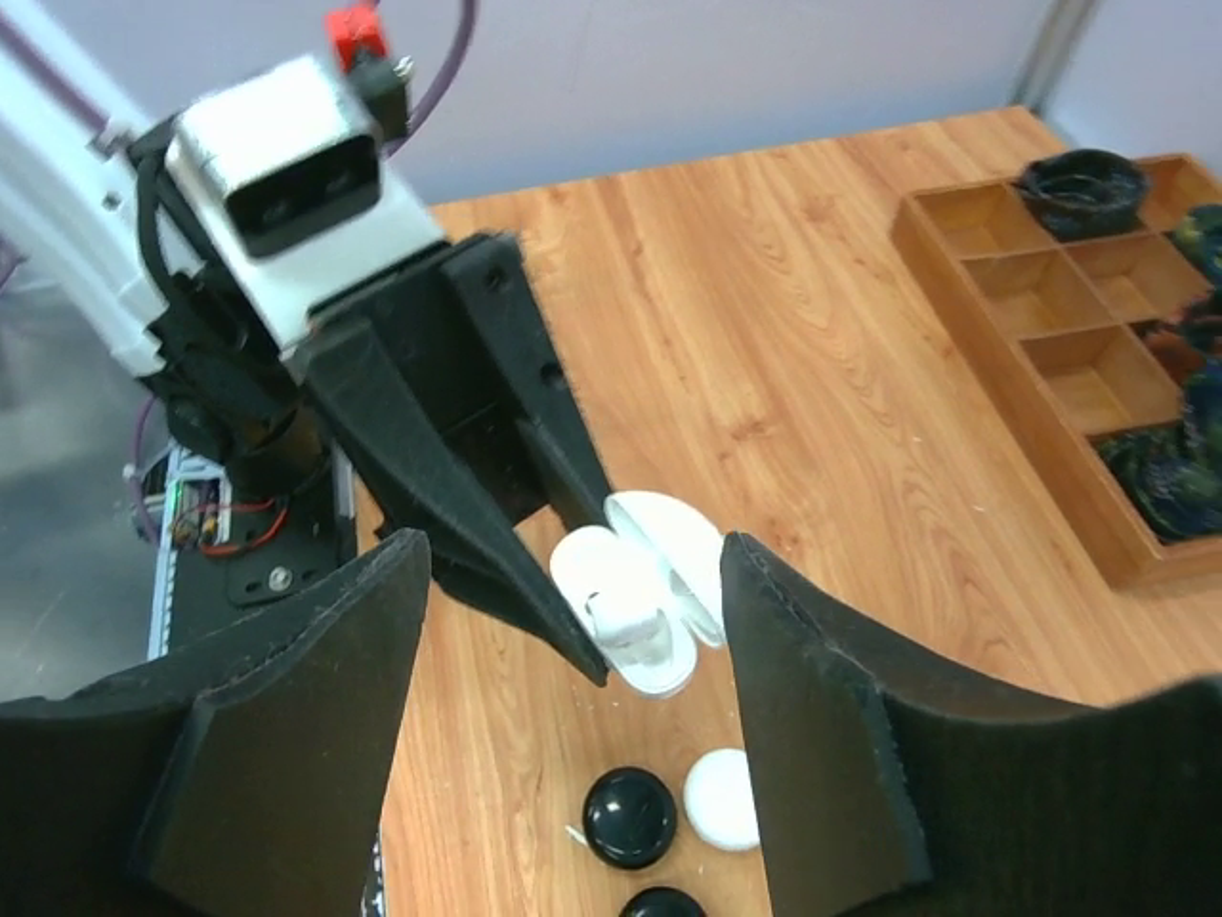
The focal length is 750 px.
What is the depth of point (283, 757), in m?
0.084
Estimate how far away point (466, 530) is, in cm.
20.8
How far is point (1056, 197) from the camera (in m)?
0.609
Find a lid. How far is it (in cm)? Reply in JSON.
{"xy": [652, 520], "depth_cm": 18.7}
